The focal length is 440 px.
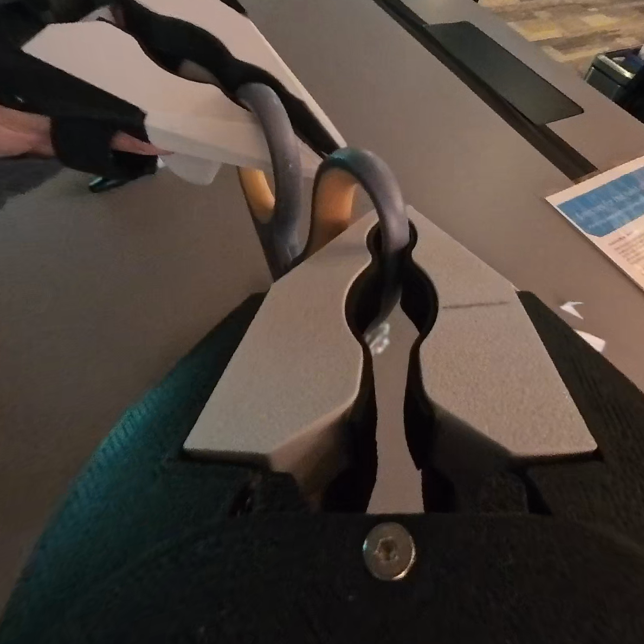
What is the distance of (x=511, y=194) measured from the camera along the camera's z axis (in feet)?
1.29

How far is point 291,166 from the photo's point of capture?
14.4cm

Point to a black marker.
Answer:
(109, 181)

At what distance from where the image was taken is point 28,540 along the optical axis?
0.26 meters

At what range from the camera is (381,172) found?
0.10m

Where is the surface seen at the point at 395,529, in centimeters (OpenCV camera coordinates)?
(1.0, 2.4, 5.7)

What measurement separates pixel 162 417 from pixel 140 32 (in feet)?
0.49

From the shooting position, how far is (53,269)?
33.5cm

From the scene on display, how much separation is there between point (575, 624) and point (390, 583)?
0.063 feet

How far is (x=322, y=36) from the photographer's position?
0.52 m

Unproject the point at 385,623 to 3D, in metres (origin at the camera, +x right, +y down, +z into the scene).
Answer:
(0.007, 0.030, 0.050)

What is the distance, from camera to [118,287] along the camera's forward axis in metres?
0.33

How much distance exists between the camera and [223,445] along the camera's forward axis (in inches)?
2.88
